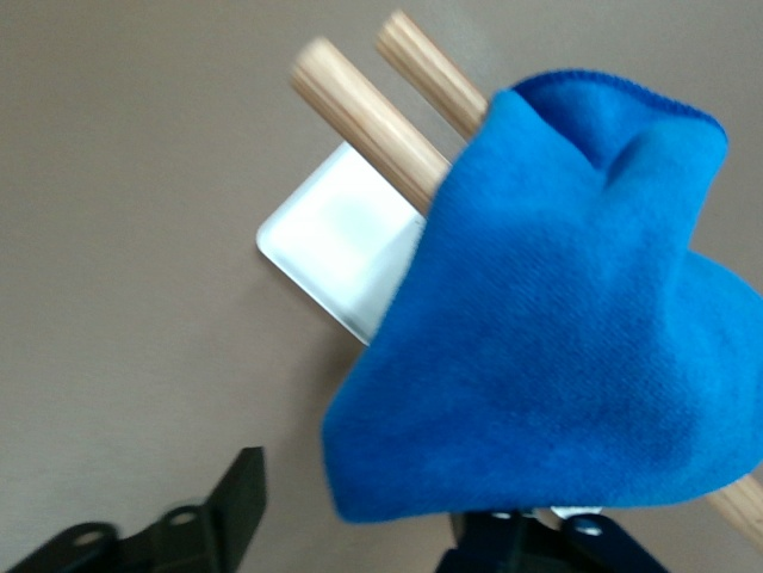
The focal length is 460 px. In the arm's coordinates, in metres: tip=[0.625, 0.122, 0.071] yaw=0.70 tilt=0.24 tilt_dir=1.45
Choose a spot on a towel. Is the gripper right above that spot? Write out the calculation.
Towel: pixel (560, 346)
Spot straight below the gripper: (356, 466)
Error right in the picture ≈ 0.036 m
Error up in the picture ≈ 0.044 m
Picture right, in the arm's axes = (cos(yaw), sin(yaw)) = (cos(0.70), sin(0.70)) = (0.765, 0.644)
Picture up, in the arm's axes = (-sin(yaw), cos(yaw)) = (-0.644, 0.765)
Move = error right × picture right + error up × picture up = 0.036 × (0.765, 0.644) + 0.044 × (-0.644, 0.765) = (-0.001, 0.057) m
Goal = tip + move = (0.625, 0.122) + (-0.001, 0.057) = (0.624, 0.179) m
Distance to move = √((-0.001)² + 0.057²) = 0.057 m
Lined up (within 0.02 m)? 0.057 ≥ 0.02, so no
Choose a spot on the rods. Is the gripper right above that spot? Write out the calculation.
Rods: pixel (358, 114)
Spot straight below the gripper: (356, 466)
Error right in the picture ≈ -0.004 m
Error up in the picture ≈ 0.102 m
Picture right, in the arm's axes = (cos(yaw), sin(yaw)) = (cos(0.70), sin(0.70)) = (0.765, 0.644)
Picture up, in the arm's axes = (-sin(yaw), cos(yaw)) = (-0.644, 0.765)
Move = error right × picture right + error up × picture up = -0.004 × (0.765, 0.644) + 0.102 × (-0.644, 0.765) = (-0.069, 0.075) m
Goal = tip + move = (0.625, 0.122) + (-0.069, 0.075) = (0.556, 0.197) m
Distance to move = √((-0.069)² + 0.075²) = 0.102 m
Lined up (within 0.02 m)? 0.102 ≥ 0.02, so no
